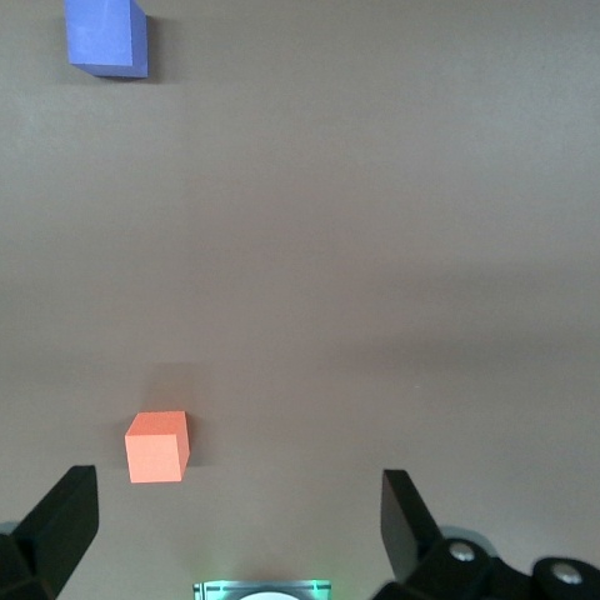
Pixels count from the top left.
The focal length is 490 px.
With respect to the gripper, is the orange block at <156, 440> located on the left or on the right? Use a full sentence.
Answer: Compared with the jaws, the orange block at <156, 440> is off to the left.
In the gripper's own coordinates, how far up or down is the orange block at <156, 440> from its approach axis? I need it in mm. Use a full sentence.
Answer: For the arm to point straight at the orange block at <156, 440>, its up/down shift in the tool frame is 146 millimetres down.
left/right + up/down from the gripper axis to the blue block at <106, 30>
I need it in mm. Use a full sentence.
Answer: The sideways and vertical offset from the gripper's axis to the blue block at <106, 30> is 142 millimetres left and 275 millimetres up.
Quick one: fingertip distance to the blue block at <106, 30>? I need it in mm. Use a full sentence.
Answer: The blue block at <106, 30> is located 440 millimetres from the end effector's fingertips.
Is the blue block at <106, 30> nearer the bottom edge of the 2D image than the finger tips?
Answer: No.
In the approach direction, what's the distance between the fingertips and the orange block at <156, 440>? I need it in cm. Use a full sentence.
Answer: Moving straight along its axis, the tool tip reaches the level of the orange block at <156, 440> after 38.1 centimetres.
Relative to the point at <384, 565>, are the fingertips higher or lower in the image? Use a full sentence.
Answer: In the image, the fingertips appear higher than the point at <384, 565>.
